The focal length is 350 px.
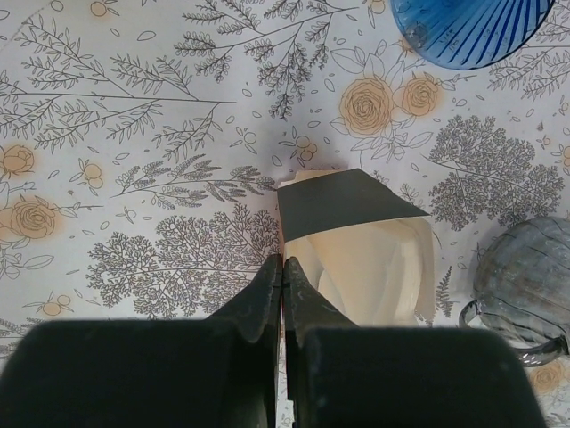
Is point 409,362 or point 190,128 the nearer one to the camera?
point 409,362

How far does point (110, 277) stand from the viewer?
0.25m

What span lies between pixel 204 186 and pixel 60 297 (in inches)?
5.18

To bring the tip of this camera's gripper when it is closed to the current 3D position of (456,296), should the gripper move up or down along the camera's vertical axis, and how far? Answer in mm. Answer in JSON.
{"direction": "down", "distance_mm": 49}

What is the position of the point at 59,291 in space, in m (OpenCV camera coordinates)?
(-0.162, 0.053, 0.245)

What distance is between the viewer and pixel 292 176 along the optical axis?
0.25 metres

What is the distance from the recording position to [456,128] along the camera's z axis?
260 mm

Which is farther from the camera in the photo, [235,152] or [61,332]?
[235,152]

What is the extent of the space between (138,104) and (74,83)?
39 millimetres

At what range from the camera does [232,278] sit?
0.864ft

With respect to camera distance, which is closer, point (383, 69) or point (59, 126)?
point (59, 126)

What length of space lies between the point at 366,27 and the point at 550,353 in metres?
0.25

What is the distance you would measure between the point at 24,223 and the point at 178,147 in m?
0.12

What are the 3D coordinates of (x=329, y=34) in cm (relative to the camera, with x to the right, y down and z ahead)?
(2.8, -12.1, 22.8)

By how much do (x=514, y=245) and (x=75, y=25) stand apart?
1.100ft

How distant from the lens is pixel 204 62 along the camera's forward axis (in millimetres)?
221

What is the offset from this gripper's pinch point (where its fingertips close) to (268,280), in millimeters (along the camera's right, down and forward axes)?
(-4, 1, -40)

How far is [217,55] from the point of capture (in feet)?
0.73

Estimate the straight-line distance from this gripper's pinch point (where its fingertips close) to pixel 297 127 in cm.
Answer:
12.3

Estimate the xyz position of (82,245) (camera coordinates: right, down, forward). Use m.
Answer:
(-0.142, 0.020, 0.240)

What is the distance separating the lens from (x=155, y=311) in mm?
261

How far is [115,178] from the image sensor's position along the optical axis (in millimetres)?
232

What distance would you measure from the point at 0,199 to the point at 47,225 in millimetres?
31

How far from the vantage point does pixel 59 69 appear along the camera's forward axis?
21.0cm

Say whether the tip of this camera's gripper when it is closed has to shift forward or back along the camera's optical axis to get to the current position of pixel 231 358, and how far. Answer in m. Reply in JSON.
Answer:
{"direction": "back", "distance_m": 0.112}
